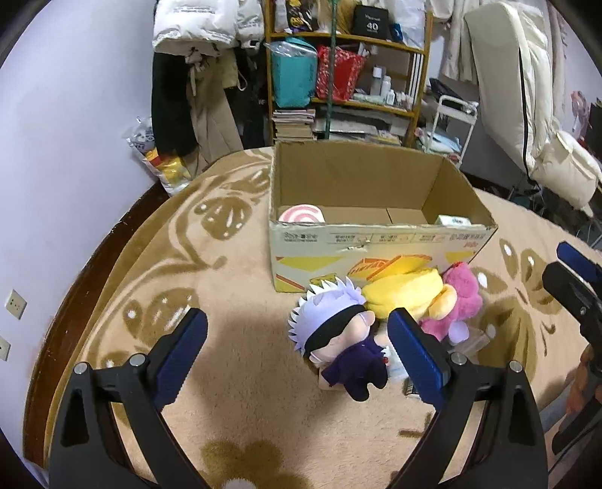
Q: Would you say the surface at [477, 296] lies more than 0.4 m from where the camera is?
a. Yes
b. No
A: b.
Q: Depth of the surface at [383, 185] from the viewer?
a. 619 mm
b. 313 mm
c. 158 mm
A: b.
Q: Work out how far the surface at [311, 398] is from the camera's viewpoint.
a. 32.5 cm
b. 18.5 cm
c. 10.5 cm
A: b.
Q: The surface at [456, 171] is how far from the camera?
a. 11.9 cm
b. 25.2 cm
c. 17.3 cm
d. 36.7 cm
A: b.
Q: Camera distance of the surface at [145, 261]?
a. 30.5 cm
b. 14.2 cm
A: a.
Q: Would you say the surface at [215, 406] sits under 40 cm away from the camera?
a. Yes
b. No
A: a.
